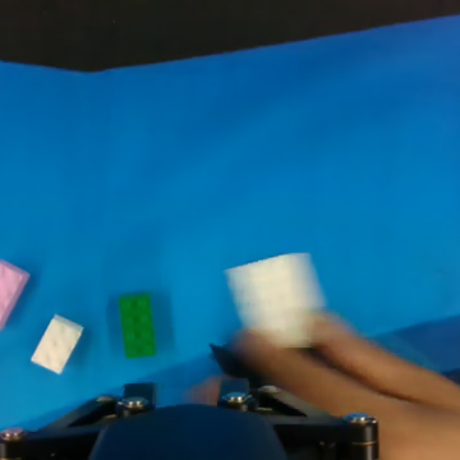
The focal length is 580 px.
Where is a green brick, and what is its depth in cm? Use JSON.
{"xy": [133, 304], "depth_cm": 29.0}
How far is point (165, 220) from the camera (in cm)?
29.4
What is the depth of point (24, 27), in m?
0.28
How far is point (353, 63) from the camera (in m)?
0.29
